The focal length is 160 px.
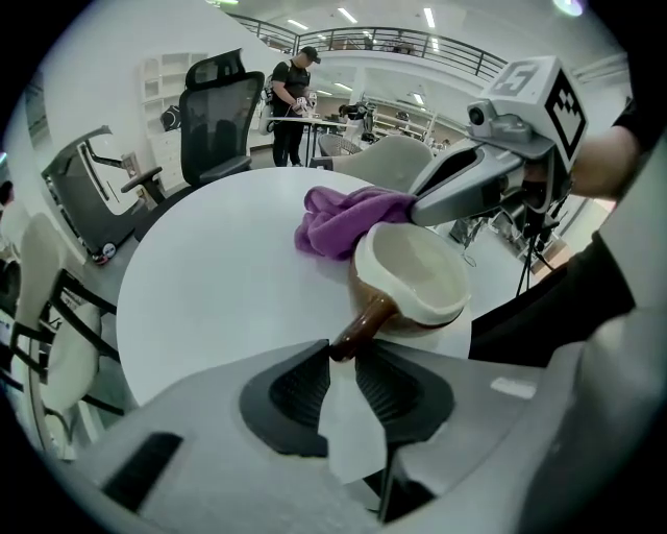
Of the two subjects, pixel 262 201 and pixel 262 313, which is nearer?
pixel 262 313

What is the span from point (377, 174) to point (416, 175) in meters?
0.174

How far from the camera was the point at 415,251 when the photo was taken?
0.132 m

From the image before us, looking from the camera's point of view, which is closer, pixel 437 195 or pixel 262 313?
pixel 437 195

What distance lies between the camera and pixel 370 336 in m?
0.094

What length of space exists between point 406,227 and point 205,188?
37.1 cm

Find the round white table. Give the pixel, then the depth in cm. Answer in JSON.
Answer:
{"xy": [210, 293], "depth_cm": 13.8}

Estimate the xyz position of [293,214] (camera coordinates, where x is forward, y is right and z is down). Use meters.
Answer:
(0.242, -0.074, -0.080)

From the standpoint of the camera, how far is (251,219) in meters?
0.216

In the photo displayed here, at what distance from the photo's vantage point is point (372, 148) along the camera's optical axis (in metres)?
0.625

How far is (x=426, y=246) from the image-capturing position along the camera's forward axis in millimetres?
128

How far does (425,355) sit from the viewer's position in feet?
0.208

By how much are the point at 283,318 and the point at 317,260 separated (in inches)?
3.22

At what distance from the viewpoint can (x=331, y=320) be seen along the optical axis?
0.152 meters

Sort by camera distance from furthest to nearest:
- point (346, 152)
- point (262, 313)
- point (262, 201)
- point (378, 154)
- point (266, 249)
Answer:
point (346, 152) → point (378, 154) → point (262, 201) → point (266, 249) → point (262, 313)

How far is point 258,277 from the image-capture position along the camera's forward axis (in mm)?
163

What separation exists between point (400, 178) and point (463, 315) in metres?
0.652

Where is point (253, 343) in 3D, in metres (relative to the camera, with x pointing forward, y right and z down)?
(0.122, -0.077, 0.071)
